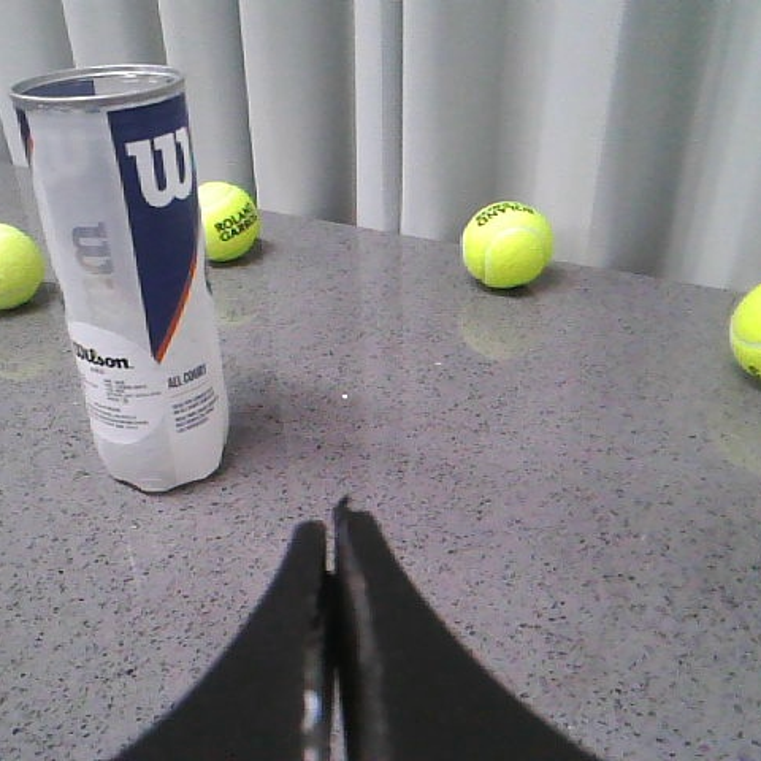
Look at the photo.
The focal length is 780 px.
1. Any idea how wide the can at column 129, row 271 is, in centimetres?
I'd estimate 6.7 centimetres.
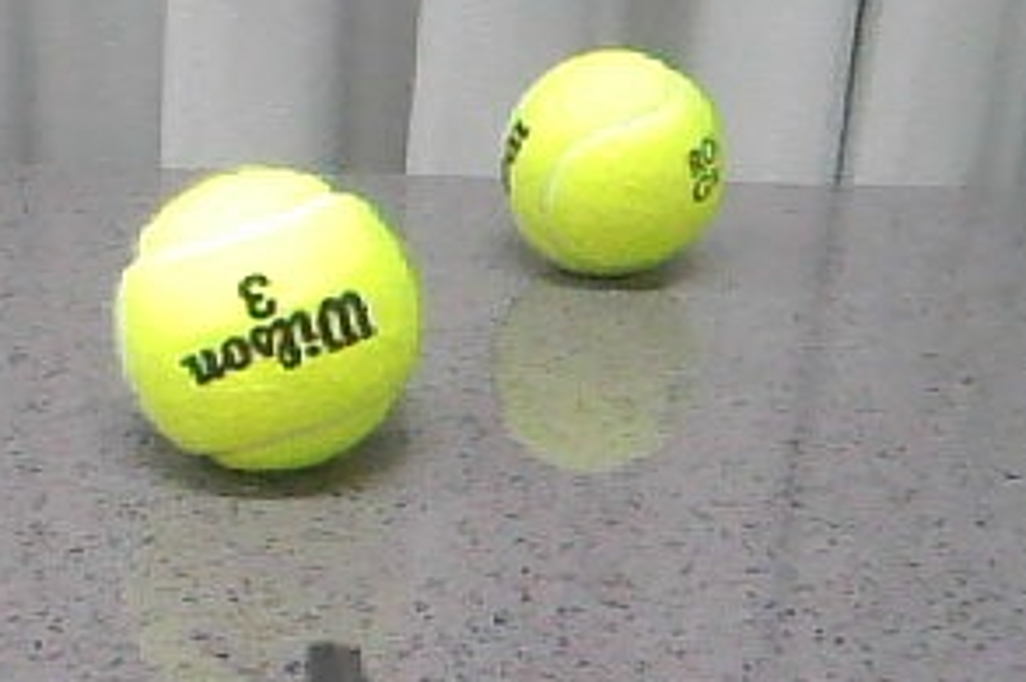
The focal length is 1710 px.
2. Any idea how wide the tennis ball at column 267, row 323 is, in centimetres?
I'd estimate 7.0 centimetres.
